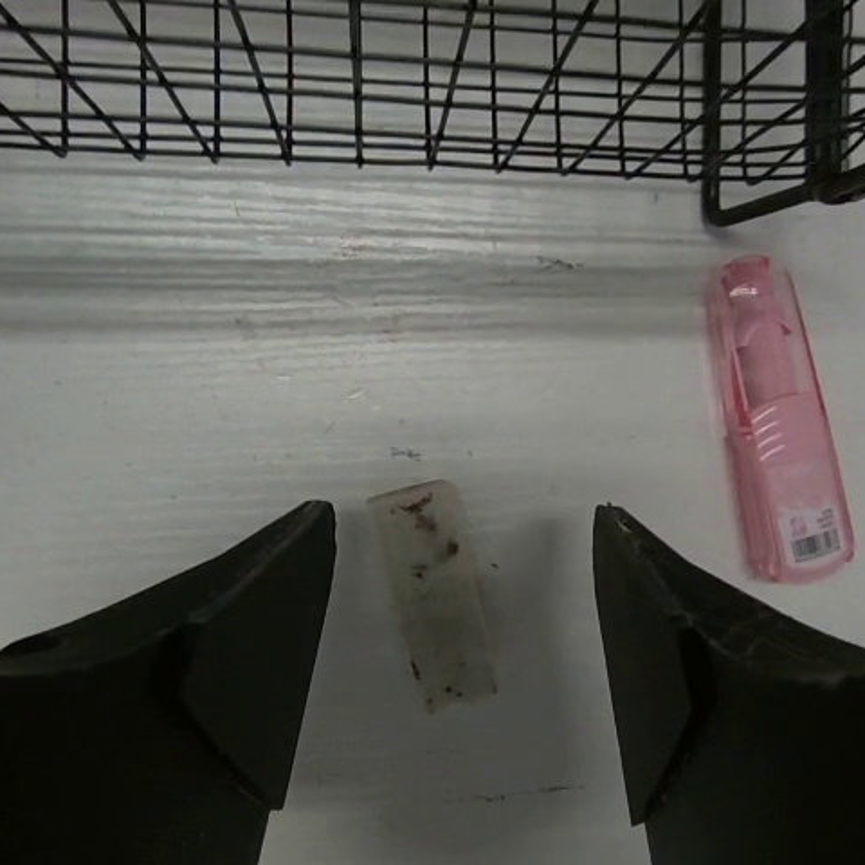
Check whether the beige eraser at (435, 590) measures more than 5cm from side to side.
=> no
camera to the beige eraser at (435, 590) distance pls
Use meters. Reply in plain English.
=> From the lens, the beige eraser at (435, 590) is about 0.173m away.
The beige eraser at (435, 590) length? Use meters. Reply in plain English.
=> The actual length of the beige eraser at (435, 590) is close to 0.058m.
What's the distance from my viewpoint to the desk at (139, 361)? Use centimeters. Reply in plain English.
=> The camera is separated from the desk at (139, 361) by 16.6cm.
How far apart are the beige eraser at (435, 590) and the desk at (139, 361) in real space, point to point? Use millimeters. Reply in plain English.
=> Going straight from the beige eraser at (435, 590) to the desk at (139, 361) covers 89mm.
